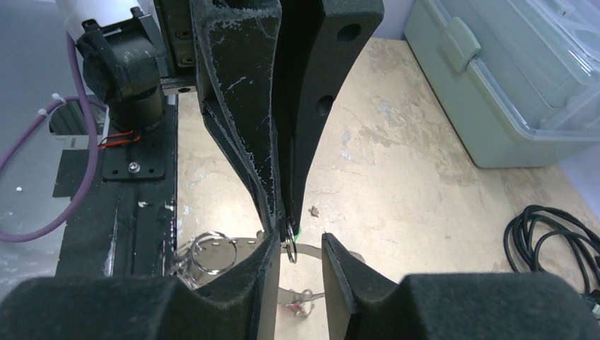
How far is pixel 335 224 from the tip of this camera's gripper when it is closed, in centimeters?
27.5

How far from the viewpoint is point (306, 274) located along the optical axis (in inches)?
14.58

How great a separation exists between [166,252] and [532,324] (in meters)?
0.369

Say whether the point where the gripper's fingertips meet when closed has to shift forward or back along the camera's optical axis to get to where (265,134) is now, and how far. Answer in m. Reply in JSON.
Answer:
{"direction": "back", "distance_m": 0.029}

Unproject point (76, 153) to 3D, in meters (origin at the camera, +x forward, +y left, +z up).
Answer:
(0.375, 0.282, 0.026)

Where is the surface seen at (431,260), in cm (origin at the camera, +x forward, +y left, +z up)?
(42.2, -17.3, -11.9)

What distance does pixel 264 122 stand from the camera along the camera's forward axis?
115 mm

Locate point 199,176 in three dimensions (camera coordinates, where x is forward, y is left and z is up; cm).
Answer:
(40.7, 14.1, -0.3)

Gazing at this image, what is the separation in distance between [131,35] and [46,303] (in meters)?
0.351

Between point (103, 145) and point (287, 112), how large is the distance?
0.362m

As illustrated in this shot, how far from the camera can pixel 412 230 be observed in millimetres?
440

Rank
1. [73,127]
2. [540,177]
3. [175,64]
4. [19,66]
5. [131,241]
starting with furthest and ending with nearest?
1. [540,177]
2. [19,66]
3. [73,127]
4. [131,241]
5. [175,64]

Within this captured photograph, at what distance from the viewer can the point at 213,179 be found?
410 mm

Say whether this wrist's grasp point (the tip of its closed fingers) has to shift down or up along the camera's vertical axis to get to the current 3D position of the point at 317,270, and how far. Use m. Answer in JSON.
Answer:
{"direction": "down", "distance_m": 0.092}

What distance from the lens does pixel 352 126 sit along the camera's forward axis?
0.526 m

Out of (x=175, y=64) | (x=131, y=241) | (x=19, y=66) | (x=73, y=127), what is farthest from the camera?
(x=19, y=66)

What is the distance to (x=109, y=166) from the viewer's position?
37.4cm

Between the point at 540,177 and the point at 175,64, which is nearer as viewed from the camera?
the point at 175,64

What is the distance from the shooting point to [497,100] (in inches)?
18.63

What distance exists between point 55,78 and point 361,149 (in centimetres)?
45.9

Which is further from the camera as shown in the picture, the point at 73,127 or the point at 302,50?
the point at 73,127

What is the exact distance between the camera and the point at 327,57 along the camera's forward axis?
3.89 inches

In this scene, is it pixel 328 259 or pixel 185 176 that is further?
pixel 185 176

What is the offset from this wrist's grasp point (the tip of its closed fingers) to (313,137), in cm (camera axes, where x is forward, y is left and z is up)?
(-1.8, -0.5, 4.2)

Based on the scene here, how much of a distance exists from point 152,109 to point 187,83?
0.280 metres

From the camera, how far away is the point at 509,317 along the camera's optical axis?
0.031 metres

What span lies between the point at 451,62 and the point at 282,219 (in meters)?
0.548
